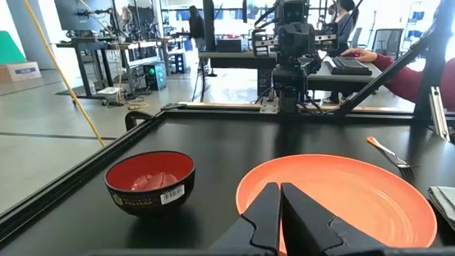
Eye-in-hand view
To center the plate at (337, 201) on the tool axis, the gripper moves 10.6 centimeters to the right and 14.6 centimeters down.
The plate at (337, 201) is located 30.1 centimeters from the end effector's fingertips.
